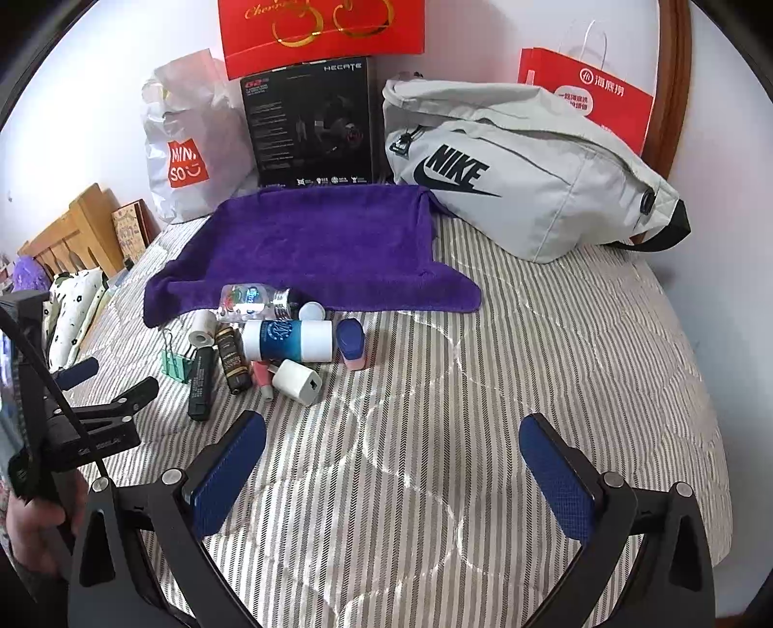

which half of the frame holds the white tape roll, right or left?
left
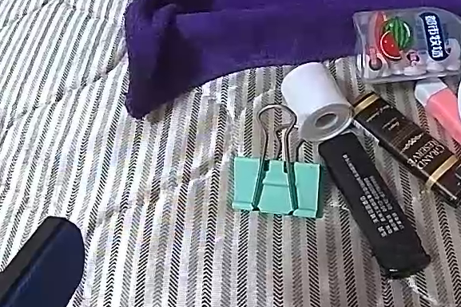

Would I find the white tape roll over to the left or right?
right
